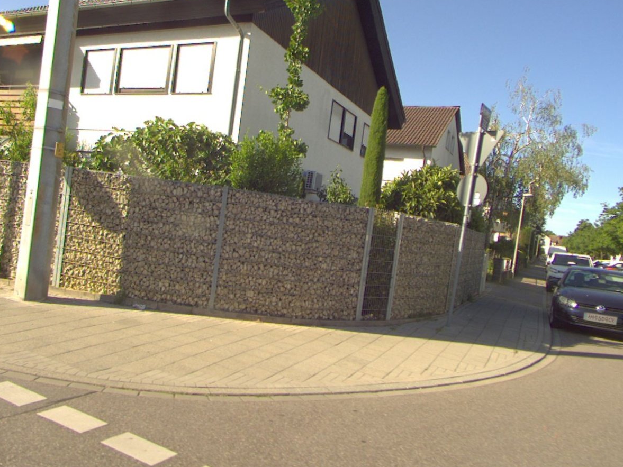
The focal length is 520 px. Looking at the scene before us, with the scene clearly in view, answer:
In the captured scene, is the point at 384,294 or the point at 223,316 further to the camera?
the point at 384,294

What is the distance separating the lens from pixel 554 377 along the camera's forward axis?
24.6ft

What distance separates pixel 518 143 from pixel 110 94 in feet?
90.1

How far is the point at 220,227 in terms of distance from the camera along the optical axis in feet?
25.1

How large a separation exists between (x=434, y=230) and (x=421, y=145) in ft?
70.5

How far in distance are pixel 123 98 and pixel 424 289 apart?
9166mm

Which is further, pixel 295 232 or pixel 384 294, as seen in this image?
pixel 384 294

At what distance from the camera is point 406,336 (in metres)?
8.68

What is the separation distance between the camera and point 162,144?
9.93 m

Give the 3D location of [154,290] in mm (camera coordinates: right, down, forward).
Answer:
(-2355, 817, 7604)

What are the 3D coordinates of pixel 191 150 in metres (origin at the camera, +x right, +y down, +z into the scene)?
(-2.56, -1.69, 10.88)

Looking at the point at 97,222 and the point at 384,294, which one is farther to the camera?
the point at 384,294

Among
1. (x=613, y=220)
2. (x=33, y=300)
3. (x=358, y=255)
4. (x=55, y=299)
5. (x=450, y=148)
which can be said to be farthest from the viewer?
(x=613, y=220)

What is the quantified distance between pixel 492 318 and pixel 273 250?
620cm

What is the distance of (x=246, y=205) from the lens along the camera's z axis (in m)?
7.74

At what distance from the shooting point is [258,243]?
7.83 m

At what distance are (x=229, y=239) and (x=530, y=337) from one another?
627cm

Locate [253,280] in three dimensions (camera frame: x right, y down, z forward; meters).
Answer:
(-0.88, 0.68, 7.84)

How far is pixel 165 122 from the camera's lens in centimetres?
1074

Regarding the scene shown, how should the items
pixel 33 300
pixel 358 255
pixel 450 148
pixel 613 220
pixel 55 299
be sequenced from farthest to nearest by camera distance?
pixel 613 220
pixel 450 148
pixel 358 255
pixel 55 299
pixel 33 300

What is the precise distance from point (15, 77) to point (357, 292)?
612 inches

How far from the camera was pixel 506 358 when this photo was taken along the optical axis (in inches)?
326

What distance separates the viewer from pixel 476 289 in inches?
624
